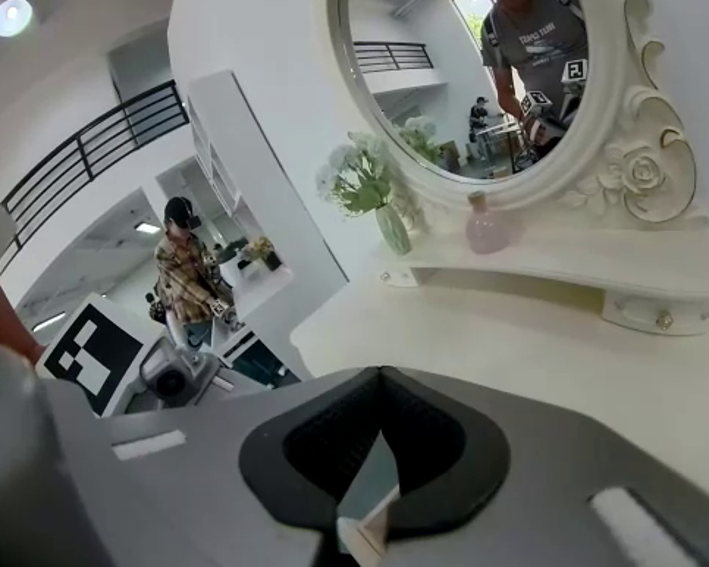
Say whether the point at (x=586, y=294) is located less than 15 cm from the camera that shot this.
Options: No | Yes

No

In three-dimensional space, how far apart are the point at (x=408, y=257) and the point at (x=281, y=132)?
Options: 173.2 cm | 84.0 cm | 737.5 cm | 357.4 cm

84.0 cm

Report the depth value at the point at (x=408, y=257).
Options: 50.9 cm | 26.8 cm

50.9 cm

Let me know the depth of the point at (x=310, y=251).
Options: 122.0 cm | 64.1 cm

122.0 cm

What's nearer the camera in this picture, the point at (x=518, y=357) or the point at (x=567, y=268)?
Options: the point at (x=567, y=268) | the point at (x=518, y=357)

the point at (x=567, y=268)

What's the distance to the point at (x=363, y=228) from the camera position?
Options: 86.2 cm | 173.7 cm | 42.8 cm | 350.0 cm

86.2 cm

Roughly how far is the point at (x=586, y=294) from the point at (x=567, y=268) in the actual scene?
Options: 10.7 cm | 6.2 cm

10.7 cm

